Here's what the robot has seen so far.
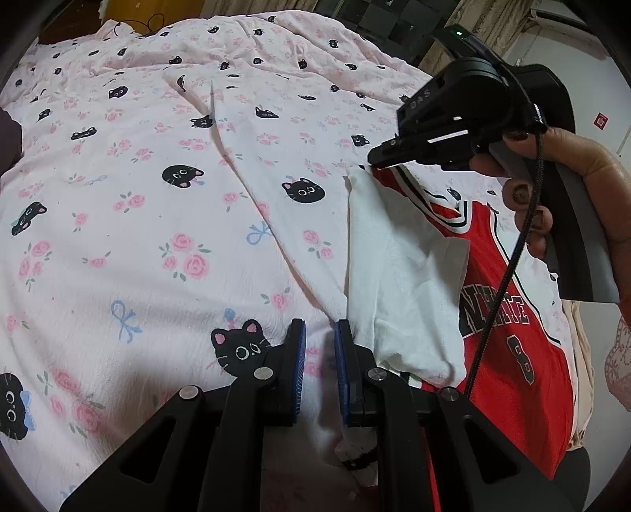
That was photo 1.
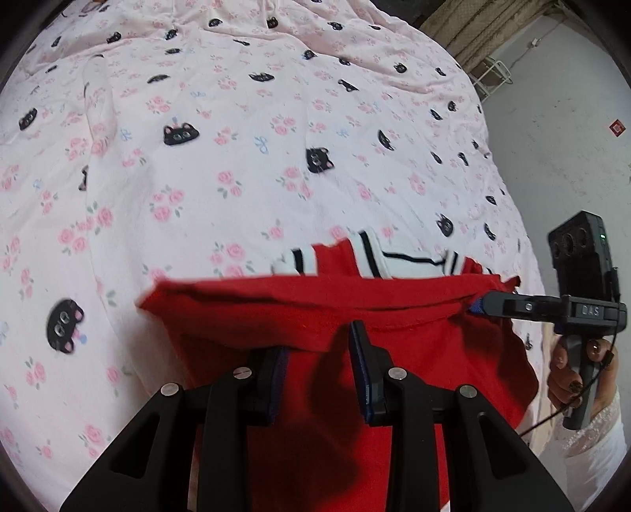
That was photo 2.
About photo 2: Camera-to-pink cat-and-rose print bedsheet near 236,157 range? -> 6.5 inches
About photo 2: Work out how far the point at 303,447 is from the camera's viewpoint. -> 3.8 inches
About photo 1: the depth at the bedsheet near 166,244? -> 4.2 inches
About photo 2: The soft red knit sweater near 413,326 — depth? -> 5.9 inches
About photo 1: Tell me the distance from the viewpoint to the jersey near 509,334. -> 6.1 inches
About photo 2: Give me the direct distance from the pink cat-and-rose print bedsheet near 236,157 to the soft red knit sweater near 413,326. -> 6.9 inches
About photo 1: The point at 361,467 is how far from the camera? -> 2.8 inches
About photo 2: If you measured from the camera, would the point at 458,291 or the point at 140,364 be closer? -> The point at 140,364
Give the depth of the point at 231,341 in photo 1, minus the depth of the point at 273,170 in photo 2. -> -3.3 inches
